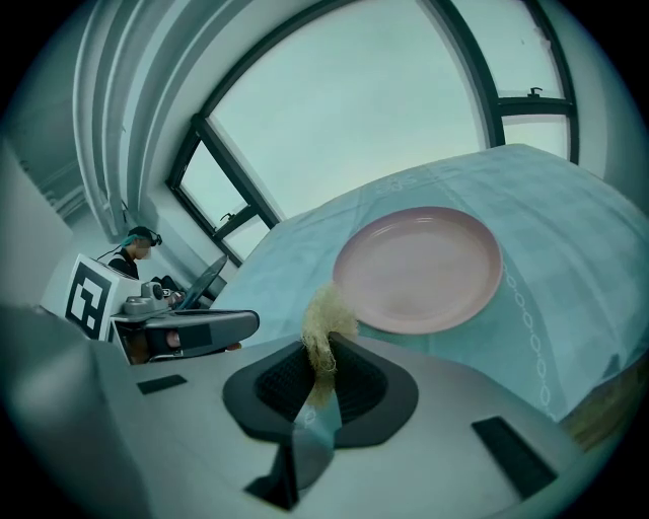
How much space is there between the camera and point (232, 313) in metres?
0.129

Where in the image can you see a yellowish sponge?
[328,322]

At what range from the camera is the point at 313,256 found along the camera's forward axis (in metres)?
0.398

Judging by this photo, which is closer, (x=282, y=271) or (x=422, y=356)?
(x=422, y=356)

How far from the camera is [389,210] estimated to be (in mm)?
382

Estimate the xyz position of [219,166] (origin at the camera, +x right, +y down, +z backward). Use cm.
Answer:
(-79.7, -70.4, -94.8)

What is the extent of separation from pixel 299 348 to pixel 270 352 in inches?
0.66

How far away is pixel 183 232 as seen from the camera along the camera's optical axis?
1290 mm

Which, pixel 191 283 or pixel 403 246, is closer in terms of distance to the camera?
pixel 403 246

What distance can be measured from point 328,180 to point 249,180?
0.619 m

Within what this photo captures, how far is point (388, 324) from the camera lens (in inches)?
6.24

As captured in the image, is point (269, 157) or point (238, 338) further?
point (269, 157)

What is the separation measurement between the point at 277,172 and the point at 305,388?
1.203 meters

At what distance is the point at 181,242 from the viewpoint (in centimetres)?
130.6

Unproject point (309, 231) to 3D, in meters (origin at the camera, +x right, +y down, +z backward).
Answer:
(-0.047, -0.094, -0.545)

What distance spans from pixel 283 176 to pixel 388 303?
1.113 meters

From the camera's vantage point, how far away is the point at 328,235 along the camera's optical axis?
45.0cm

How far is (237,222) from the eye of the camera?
136.3 cm
